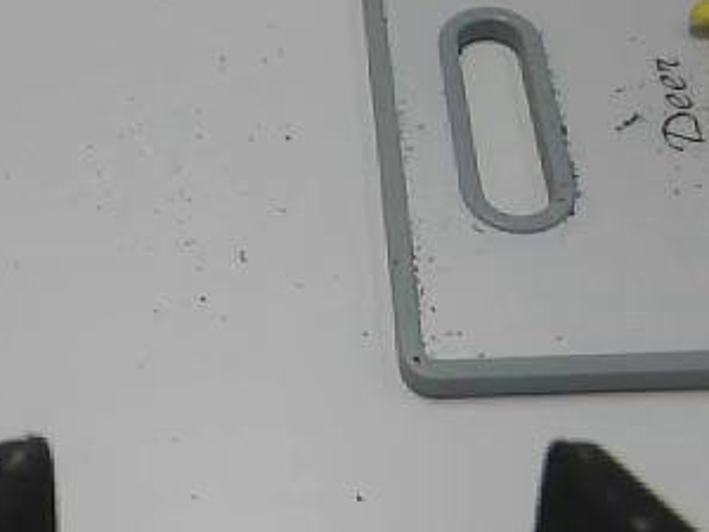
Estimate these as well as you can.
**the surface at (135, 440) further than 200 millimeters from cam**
yes

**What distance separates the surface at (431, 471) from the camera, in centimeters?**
Looks like 36.1 centimeters.

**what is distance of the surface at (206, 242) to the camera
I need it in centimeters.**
Maybe 41.0 centimeters.

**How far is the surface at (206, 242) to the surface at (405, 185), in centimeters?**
Somewhere around 7.5 centimeters.

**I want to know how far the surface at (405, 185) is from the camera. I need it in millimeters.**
About 420 millimeters from the camera.

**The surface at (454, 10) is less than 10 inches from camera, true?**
no

